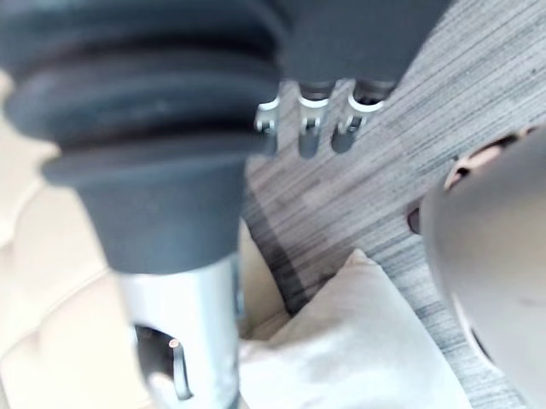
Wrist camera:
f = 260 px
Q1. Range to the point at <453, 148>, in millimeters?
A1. around 453 mm

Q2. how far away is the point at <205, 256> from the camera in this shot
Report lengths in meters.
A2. around 0.061 m

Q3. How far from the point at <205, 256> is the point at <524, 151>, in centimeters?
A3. around 16.7 cm

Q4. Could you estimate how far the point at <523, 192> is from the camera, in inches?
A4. around 4.7 in

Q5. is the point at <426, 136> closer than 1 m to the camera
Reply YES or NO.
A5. YES

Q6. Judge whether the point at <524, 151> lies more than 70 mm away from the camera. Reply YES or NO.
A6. YES

